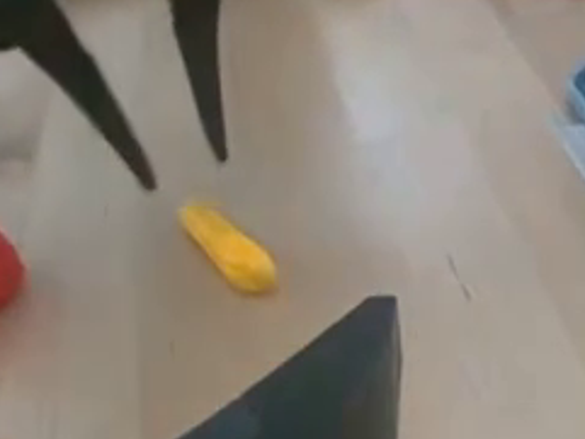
* **the point at 358,277 z distance from camera:** 29 cm
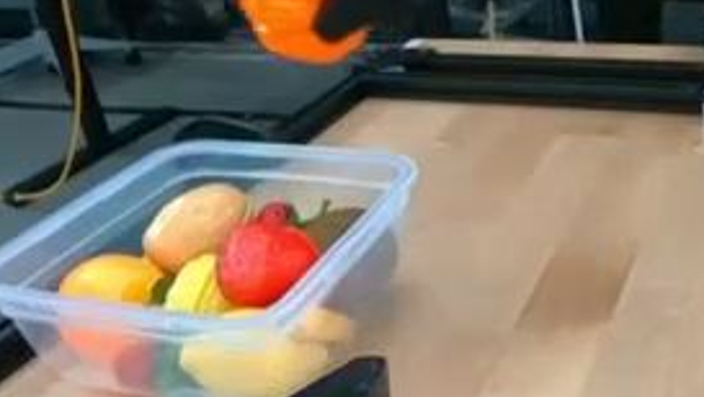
* **the point at 186,292 z distance from camera:** 42 cm
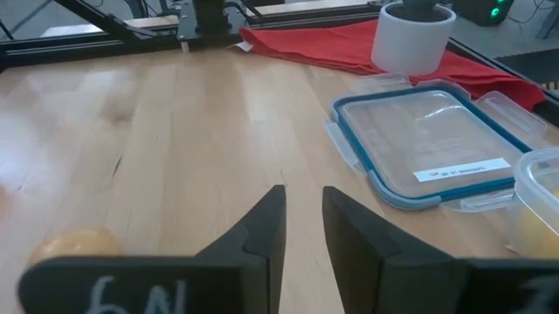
* **the point at 272,220 z distance from camera:** 7 cm
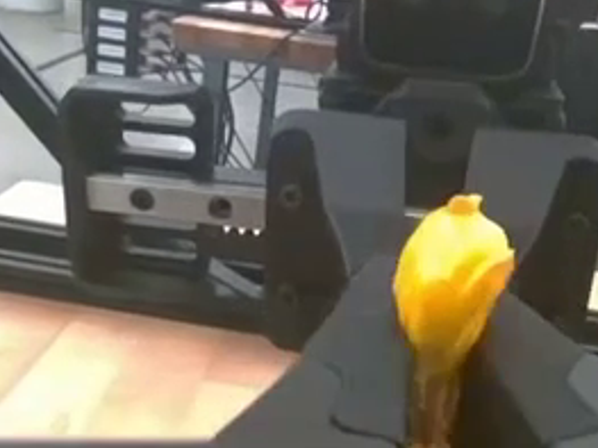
* **the point at 380,289 z distance from camera:** 9 cm
